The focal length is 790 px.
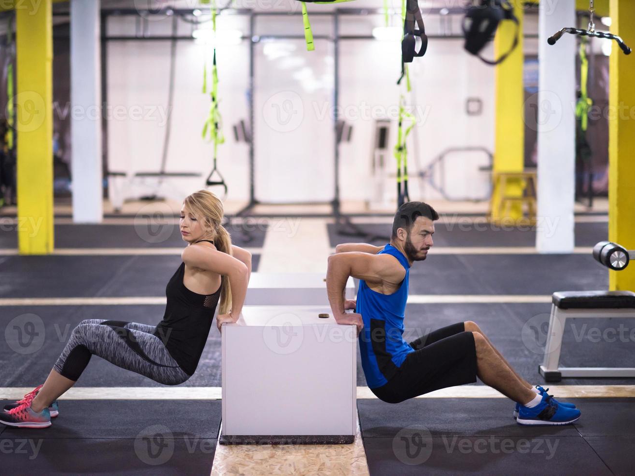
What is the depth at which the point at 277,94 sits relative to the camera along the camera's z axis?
1389cm

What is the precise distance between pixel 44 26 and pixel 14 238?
9.33 ft

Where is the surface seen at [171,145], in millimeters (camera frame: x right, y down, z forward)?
(-2584, -1632, 13981)

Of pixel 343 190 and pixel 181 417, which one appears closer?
pixel 181 417

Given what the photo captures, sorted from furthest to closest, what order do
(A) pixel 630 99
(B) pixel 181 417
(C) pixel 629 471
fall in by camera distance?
(A) pixel 630 99, (B) pixel 181 417, (C) pixel 629 471

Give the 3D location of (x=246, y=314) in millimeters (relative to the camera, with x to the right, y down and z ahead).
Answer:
(-317, 342, 3525)

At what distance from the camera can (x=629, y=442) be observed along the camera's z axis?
3.39m

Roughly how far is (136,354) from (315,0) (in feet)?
6.19

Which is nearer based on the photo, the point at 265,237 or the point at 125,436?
the point at 125,436

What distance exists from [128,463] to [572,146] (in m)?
6.82

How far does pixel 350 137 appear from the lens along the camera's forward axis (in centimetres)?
1385

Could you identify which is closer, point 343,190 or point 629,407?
point 629,407

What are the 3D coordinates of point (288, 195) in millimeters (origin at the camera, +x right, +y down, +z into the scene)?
(-523, -762, 14140)

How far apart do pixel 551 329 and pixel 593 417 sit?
708mm

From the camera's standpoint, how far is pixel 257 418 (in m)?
3.33

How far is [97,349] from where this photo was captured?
3389mm

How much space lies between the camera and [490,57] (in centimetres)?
1373

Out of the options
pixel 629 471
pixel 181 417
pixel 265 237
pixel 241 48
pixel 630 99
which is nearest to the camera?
pixel 629 471

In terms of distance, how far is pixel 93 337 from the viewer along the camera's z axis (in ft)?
11.1

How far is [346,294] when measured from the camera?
418 cm

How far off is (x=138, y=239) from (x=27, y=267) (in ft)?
7.03

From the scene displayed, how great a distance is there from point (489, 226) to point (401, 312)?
26.3ft

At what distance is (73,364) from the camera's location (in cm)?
339
